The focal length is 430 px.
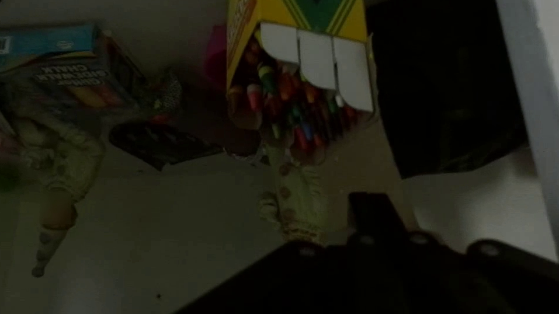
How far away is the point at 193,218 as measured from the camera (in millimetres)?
583

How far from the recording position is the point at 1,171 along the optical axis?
22.19 inches

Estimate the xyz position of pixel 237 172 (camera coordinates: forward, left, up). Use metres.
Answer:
(0.596, 0.058, -0.022)

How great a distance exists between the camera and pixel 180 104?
344 millimetres

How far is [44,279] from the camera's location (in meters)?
0.582

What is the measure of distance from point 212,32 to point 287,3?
13.6 cm

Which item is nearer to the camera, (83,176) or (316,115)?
(316,115)

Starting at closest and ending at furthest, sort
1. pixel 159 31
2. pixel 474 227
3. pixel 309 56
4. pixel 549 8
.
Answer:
pixel 549 8 → pixel 309 56 → pixel 159 31 → pixel 474 227

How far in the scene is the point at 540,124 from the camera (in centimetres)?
16.1

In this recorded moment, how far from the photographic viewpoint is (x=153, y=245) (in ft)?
1.899

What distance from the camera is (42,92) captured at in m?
0.349

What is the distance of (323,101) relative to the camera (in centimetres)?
21.3

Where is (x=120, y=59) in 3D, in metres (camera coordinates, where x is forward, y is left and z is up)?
(0.339, 0.123, 0.076)

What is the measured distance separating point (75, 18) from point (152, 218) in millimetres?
337

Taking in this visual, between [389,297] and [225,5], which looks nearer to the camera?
[389,297]

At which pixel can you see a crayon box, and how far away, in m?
(300, 13), 0.205 m

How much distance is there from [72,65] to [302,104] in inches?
7.39

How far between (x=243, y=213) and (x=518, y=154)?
386mm
